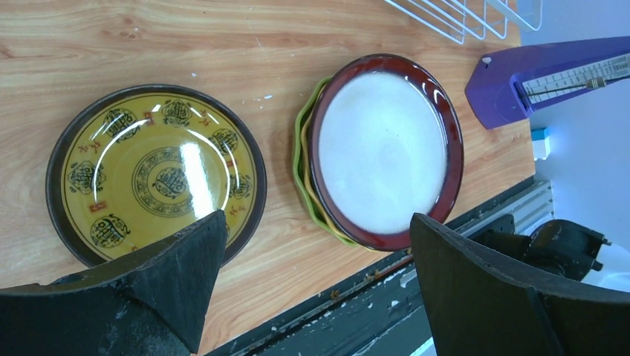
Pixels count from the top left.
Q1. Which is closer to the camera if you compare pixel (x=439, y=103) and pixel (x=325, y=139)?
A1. pixel (x=325, y=139)

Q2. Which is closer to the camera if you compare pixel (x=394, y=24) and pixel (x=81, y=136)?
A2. pixel (x=81, y=136)

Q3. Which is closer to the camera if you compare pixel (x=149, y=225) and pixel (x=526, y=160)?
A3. pixel (x=149, y=225)

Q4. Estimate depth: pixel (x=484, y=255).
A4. 9 centimetres

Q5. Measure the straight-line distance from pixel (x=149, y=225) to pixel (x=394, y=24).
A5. 37 centimetres

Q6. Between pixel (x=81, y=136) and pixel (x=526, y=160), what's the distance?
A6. 72 centimetres

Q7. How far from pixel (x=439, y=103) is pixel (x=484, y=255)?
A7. 31 centimetres

